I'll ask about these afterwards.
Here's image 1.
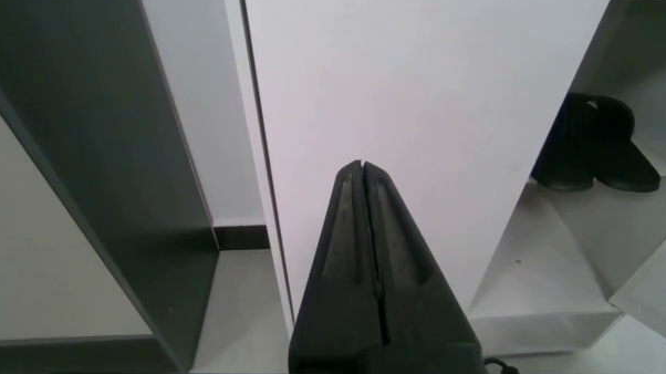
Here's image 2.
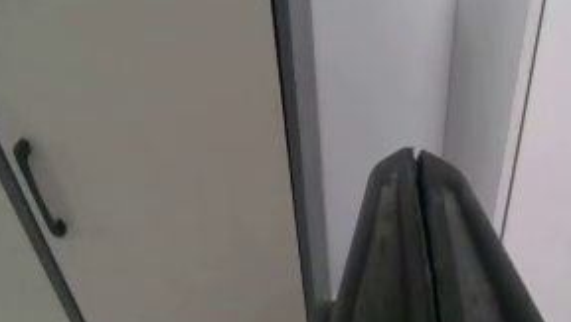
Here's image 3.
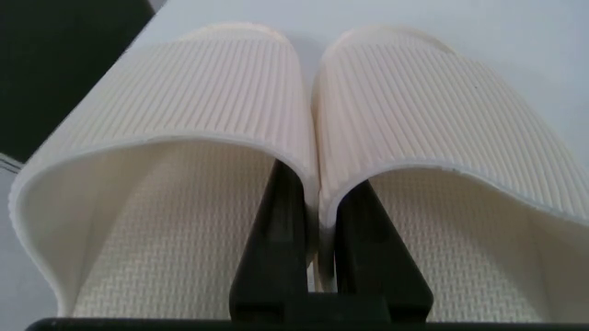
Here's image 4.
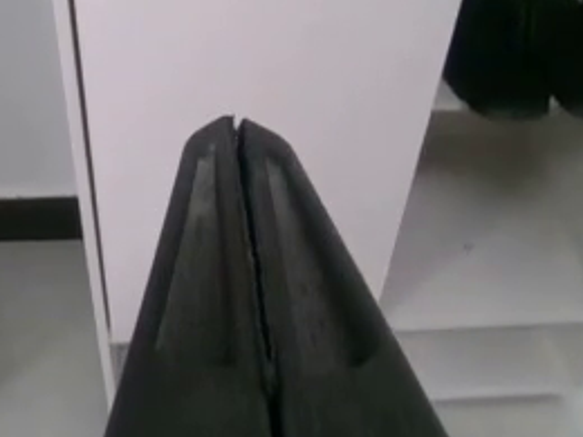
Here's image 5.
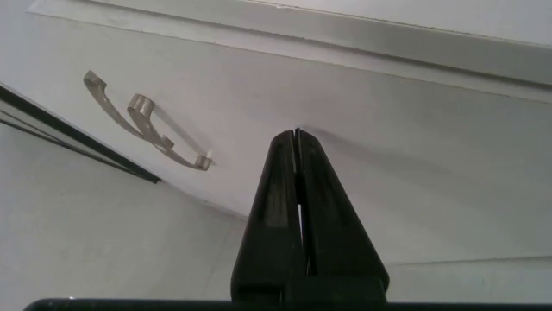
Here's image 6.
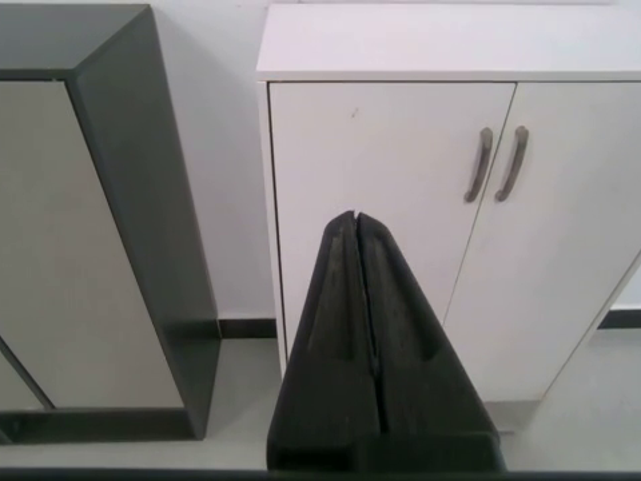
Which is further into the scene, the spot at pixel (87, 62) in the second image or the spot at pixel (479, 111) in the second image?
The spot at pixel (479, 111) in the second image.
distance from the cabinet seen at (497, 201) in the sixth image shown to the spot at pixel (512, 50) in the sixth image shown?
165 millimeters.
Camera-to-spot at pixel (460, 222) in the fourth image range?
786 millimeters.
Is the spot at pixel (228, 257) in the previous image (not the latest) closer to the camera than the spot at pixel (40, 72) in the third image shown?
No.
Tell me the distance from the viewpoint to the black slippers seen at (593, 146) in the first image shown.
435 millimeters.
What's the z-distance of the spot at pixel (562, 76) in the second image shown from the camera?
482 millimeters.
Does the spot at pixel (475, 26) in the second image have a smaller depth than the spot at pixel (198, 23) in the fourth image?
No.
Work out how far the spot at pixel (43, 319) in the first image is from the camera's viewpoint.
451 millimeters.
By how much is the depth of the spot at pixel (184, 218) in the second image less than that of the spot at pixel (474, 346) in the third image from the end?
203 millimeters.
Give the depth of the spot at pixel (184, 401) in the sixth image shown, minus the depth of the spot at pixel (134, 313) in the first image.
322 millimeters.
